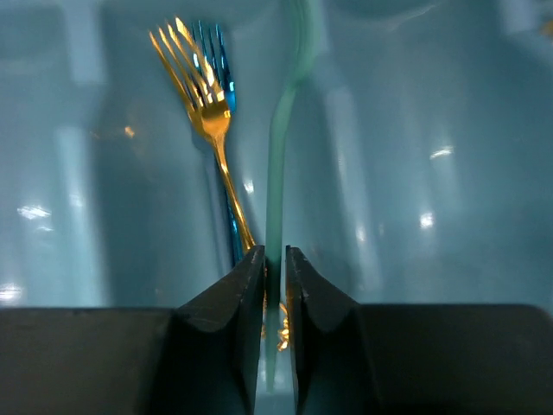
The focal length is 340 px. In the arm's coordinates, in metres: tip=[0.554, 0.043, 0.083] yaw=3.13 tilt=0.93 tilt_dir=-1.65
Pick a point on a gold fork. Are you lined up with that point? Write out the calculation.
Gold fork: pixel (200, 91)
Where the gripper would land if lowered straight down: (267, 247)
Error right in the picture ≈ -0.039 m
Error up in the picture ≈ 0.092 m
Picture right, in the arm's axes = (cos(yaw), sin(yaw)) = (cos(3.13), sin(3.13)) = (-1.000, 0.012)
Picture up, in the arm's axes = (-sin(yaw), cos(yaw)) = (-0.012, -1.000)
Move = error right × picture right + error up × picture up = -0.039 × (-1.000, 0.012) + 0.092 × (-0.012, -1.000) = (0.038, -0.092) m
Goal = tip + move = (0.554, 0.043) + (0.038, -0.092) = (0.592, -0.049) m
Distance to move = √(0.038² + (-0.092)²) = 0.100 m
Lined up (within 0.02 m)? 0.100 ≥ 0.02, so no
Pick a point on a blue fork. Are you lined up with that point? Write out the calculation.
Blue fork: pixel (202, 32)
Where the gripper would land if lowered straight down: (267, 247)
Error right in the picture ≈ -0.037 m
Error up in the picture ≈ 0.125 m
Picture right, in the arm's axes = (cos(yaw), sin(yaw)) = (cos(3.13), sin(3.13)) = (-1.000, 0.012)
Picture up, in the arm's axes = (-sin(yaw), cos(yaw)) = (-0.012, -1.000)
Move = error right × picture right + error up × picture up = -0.037 × (-1.000, 0.012) + 0.125 × (-0.012, -1.000) = (0.035, -0.125) m
Goal = tip + move = (0.554, 0.043) + (0.035, -0.125) = (0.589, -0.082) m
Distance to move = √(0.035² + (-0.125)²) = 0.130 m
Lined up (within 0.02 m)? 0.130 ≥ 0.02, so no
